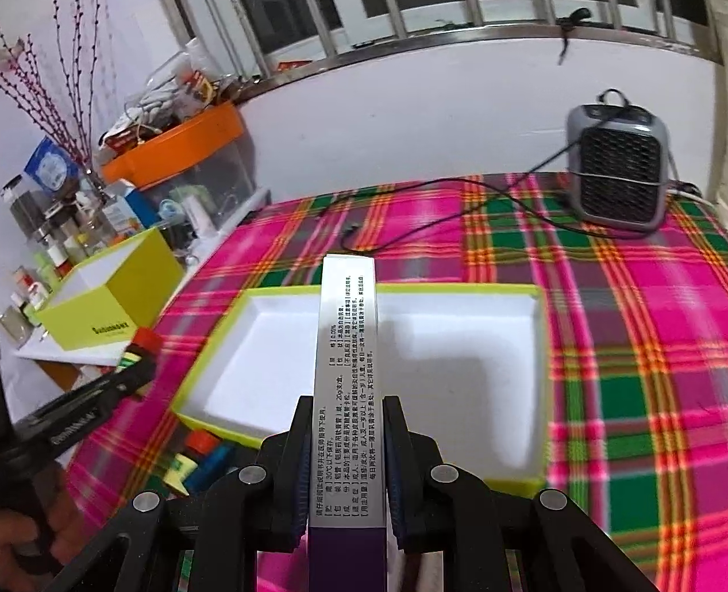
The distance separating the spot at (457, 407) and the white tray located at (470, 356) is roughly 45 millimeters.
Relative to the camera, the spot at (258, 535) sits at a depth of 62 millimeters.
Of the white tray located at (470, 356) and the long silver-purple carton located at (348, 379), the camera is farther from the white tray.
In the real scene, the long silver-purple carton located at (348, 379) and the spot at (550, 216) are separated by 360 millimeters, point to point.
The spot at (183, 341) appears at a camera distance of 380 millimeters.
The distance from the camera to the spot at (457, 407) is 227 millimeters.
